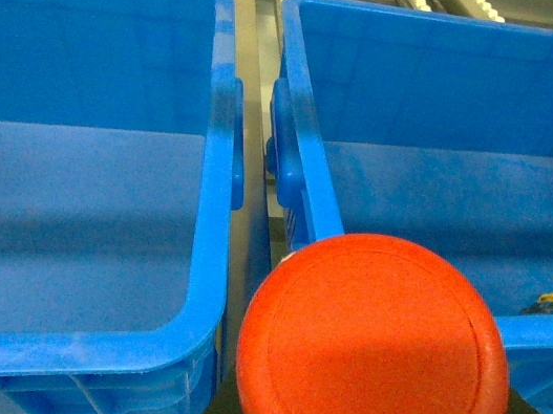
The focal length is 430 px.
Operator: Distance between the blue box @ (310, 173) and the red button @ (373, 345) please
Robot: 16.7 centimeters
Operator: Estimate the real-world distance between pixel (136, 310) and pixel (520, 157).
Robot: 47.6 centimeters
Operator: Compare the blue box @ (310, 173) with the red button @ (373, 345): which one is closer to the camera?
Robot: the red button
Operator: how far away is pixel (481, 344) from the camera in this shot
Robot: 6.0 centimeters
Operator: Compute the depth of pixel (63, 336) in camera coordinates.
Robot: 14.9 centimeters
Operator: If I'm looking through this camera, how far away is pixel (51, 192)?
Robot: 39.8 centimeters
